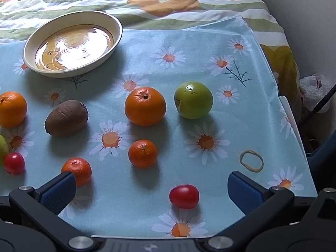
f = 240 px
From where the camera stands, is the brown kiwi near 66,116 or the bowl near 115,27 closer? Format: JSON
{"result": "brown kiwi"}

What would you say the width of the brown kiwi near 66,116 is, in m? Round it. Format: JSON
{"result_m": 0.05}

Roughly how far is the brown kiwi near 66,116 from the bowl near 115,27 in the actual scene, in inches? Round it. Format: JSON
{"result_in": 9}

